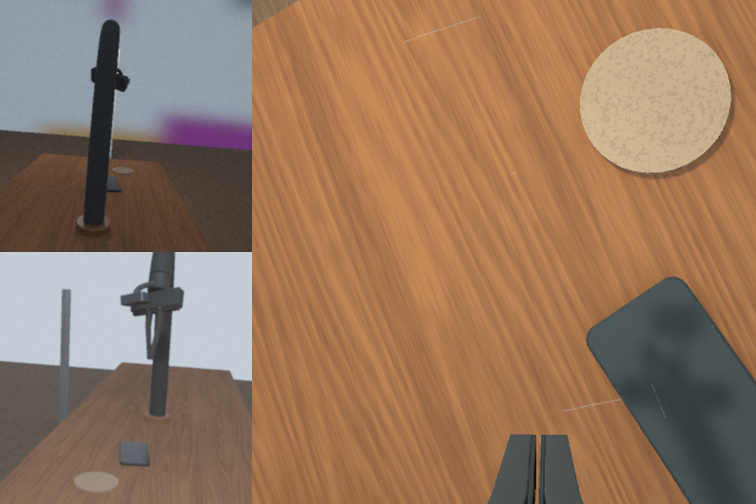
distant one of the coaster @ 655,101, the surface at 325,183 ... the surface at 325,183
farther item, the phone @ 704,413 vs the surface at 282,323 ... the surface at 282,323
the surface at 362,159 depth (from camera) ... 444 mm
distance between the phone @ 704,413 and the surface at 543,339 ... 111 mm
